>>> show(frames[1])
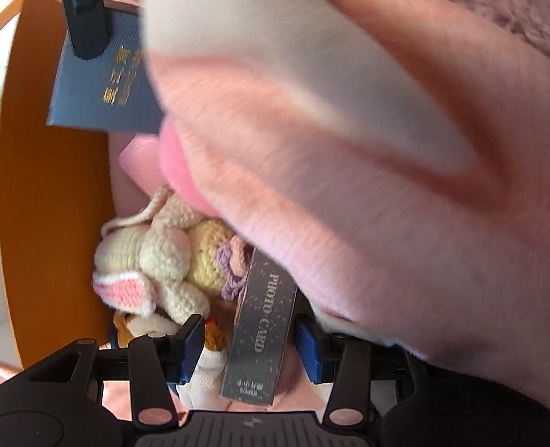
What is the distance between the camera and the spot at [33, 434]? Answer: 40 millimeters
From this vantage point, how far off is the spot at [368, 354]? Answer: 88 millimeters
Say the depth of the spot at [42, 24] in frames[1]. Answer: 172 millimeters
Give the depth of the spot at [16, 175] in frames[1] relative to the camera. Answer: 161 millimeters
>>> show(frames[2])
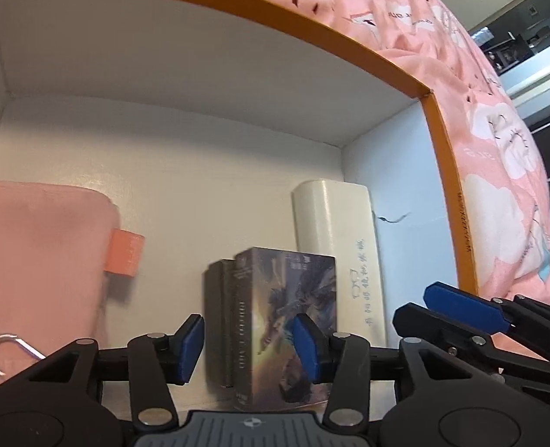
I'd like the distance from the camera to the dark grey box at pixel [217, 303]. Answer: 193 millimeters
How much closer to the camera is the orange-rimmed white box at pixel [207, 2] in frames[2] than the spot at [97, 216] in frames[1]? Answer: 99 millimeters
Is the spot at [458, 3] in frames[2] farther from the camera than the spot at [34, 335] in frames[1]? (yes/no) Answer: Yes
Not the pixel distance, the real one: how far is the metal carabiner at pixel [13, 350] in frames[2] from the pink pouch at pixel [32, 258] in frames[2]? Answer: 44 millimeters
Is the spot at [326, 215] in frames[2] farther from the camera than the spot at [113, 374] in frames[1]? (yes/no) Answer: Yes
